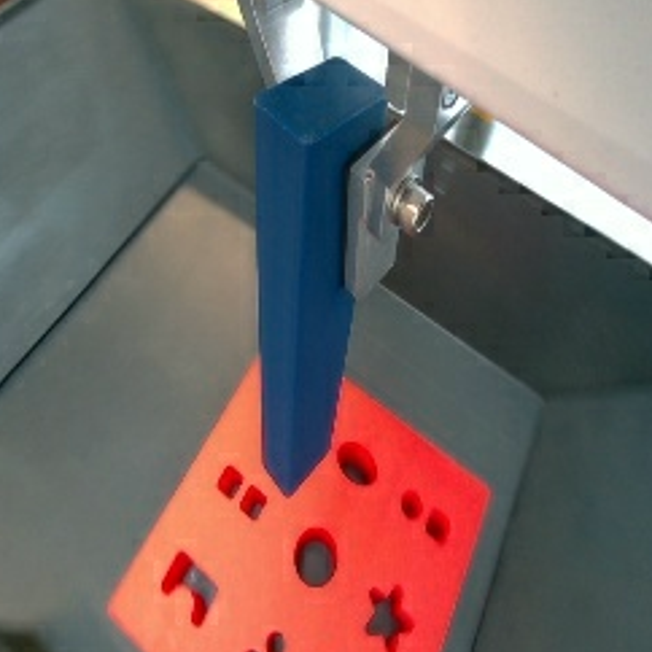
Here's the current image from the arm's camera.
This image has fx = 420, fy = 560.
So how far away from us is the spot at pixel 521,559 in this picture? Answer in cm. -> 38.0 cm
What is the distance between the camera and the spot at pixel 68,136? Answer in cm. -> 47.4 cm
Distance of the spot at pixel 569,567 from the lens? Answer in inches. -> 13.8 in
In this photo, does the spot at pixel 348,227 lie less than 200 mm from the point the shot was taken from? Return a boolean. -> true
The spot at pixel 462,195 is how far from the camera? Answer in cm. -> 40.9 cm
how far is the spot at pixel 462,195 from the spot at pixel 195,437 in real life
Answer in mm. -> 322 mm
